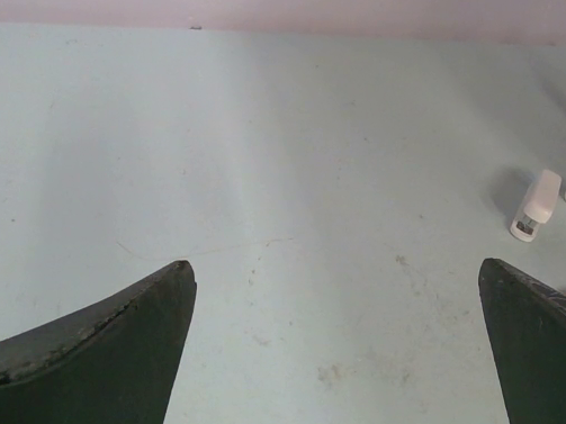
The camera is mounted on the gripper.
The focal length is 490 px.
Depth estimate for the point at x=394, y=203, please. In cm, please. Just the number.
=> 54.3
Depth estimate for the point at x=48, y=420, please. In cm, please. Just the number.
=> 8.0
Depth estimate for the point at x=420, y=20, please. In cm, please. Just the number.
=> 79.2
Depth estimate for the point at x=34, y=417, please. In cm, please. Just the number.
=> 7.6
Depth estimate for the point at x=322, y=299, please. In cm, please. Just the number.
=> 45.1
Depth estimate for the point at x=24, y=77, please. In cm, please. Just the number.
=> 60.2
